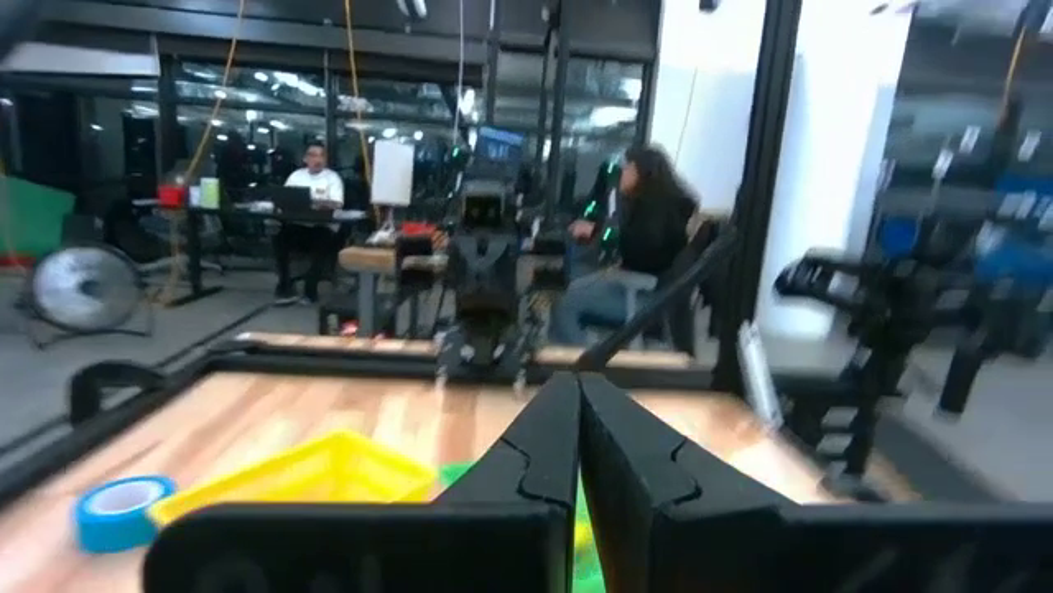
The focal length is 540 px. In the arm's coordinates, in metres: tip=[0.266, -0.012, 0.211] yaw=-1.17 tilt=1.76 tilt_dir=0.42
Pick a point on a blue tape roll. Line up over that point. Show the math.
Blue tape roll: at (115, 526)
Going straight down, the gripper lands: below the image
Error right in the image ≈ -0.283 m
Error up in the image ≈ 0.231 m
Image right, in the arm's axes = (cos(yaw), sin(yaw)) = (cos(-1.17), sin(-1.17)) = (0.390, -0.921)
Image up, in the arm's axes = (-sin(yaw), cos(yaw)) = (0.921, 0.390)
Move = error right × image right + error up × image up = -0.283 × (0.390, -0.921) + 0.231 × (0.921, 0.390) = (0.102, 0.351) m
Goal = tip + move = (0.266, -0.012) + (0.102, 0.351) = (0.368, 0.339) m
Distance to move = √(0.102² + 0.351²) = 0.366 m
Lined up already (within 0.02 m)? 0.366 ≥ 0.02, so no
